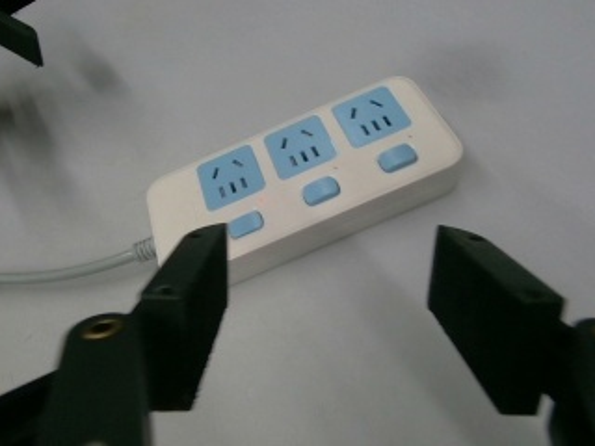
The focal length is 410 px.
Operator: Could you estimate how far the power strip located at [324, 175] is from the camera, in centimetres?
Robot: About 21.1cm from the camera.
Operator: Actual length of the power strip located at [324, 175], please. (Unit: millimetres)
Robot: It's 165mm long.
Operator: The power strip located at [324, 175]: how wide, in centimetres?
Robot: roughly 7.2cm
